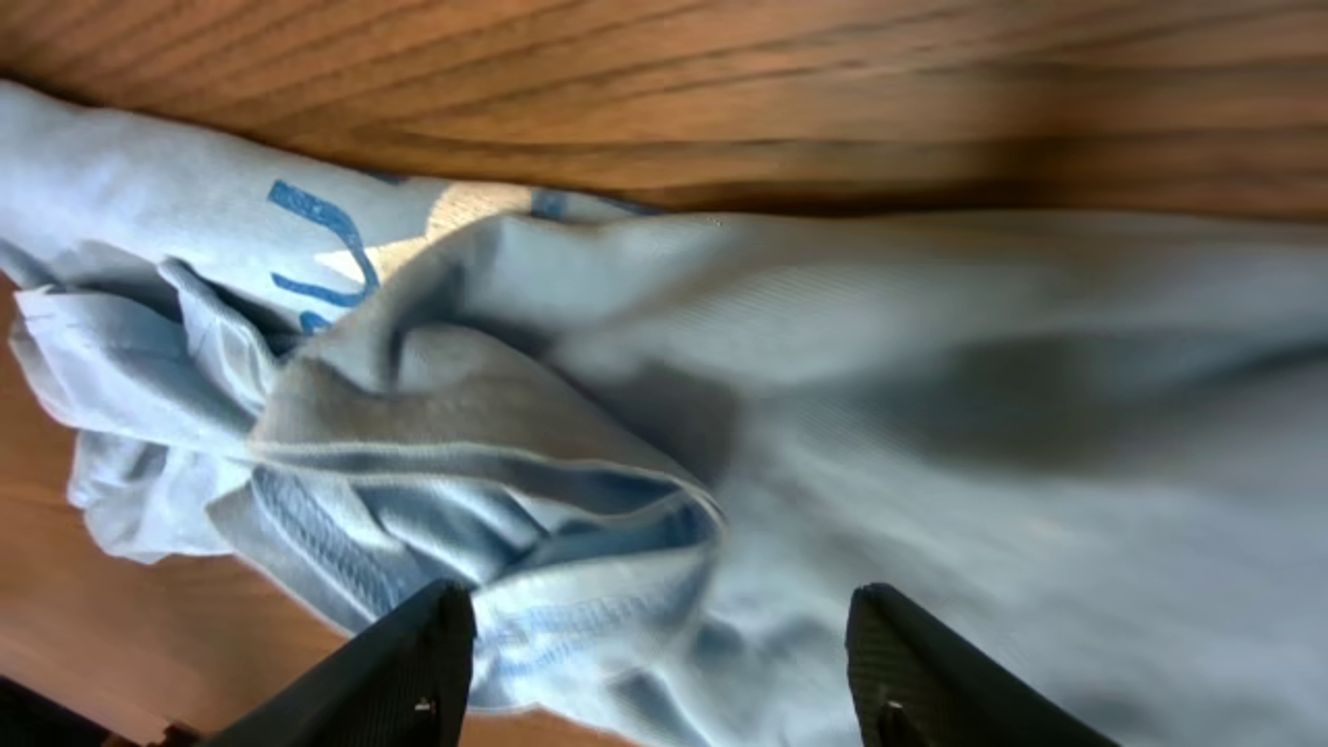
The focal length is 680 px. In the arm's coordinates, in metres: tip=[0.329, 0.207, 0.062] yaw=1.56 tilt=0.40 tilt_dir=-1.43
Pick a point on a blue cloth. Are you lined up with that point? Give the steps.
Blue cloth: pixel (671, 424)
Going straight down, the gripper lands at: (758, 429)
Error right in the picture ≈ -0.018 m
Error up in the picture ≈ -0.001 m
Picture right, in the arm's axes = (cos(yaw), sin(yaw)) = (cos(1.56), sin(1.56)) = (0.011, 1.000)
Picture up, in the arm's axes = (-sin(yaw), cos(yaw)) = (-1.000, 0.011)
Move = error right × picture right + error up × picture up = -0.018 × (0.011, 1.000) + (-0.001) × (-1.000, 0.011) = (0.001, -0.018) m
New position = tip + move = (0.329, 0.207) + (0.001, -0.018) = (0.330, 0.189) m
Distance to move = √(0.001² + (-0.018)²) = 0.018 m
Lined up (within 0.02 m)? 0.018 < 0.02, so yes
